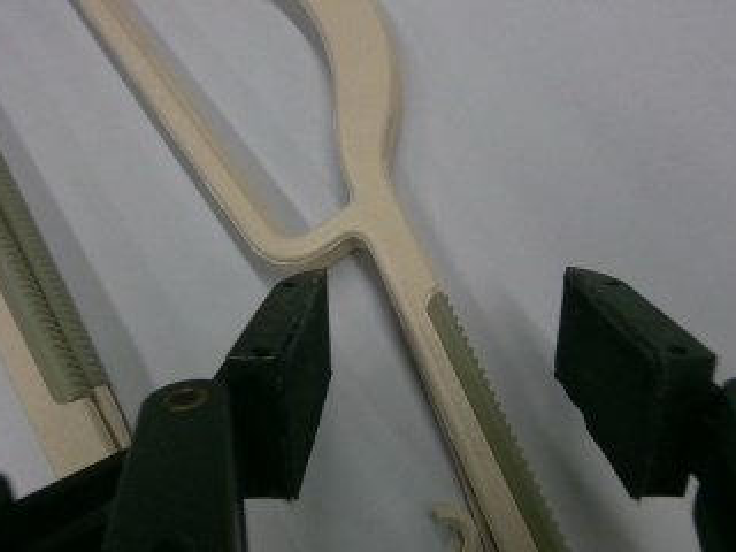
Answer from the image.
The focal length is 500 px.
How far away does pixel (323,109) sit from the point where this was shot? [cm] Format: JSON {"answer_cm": 14.7}
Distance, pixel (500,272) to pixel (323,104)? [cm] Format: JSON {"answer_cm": 7.1}
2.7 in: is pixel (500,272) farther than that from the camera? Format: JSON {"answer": true}
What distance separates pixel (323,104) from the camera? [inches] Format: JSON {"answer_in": 5.8}
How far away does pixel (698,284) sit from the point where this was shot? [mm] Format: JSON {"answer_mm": 120}
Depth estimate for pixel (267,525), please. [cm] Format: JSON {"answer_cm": 10.8}
